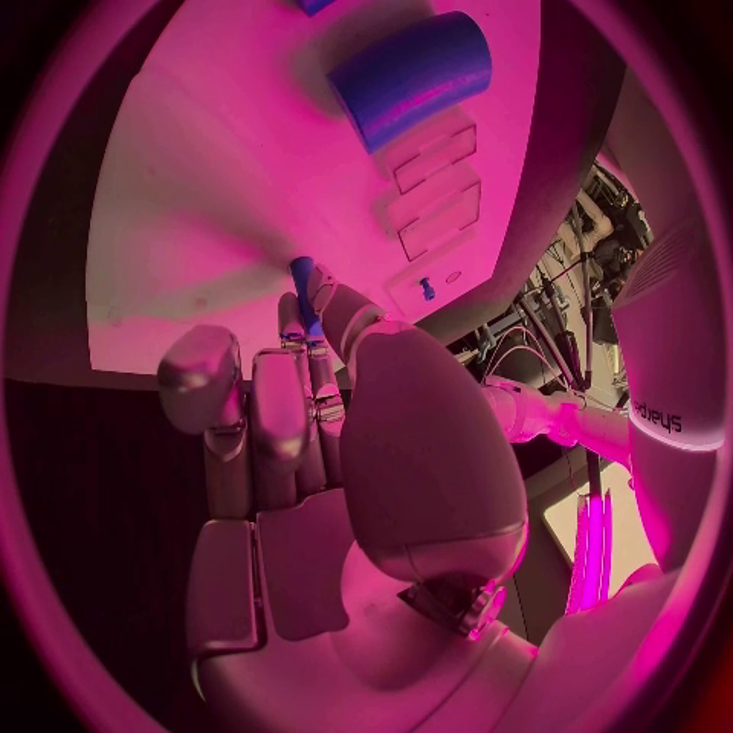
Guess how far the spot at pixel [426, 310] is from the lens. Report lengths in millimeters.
321
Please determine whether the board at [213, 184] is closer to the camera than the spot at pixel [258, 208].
Yes
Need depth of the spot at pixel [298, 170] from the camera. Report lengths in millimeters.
83
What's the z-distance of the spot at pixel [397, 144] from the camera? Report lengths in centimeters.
8.8
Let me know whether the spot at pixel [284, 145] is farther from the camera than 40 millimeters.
Yes
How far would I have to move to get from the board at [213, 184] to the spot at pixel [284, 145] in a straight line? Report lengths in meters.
0.036
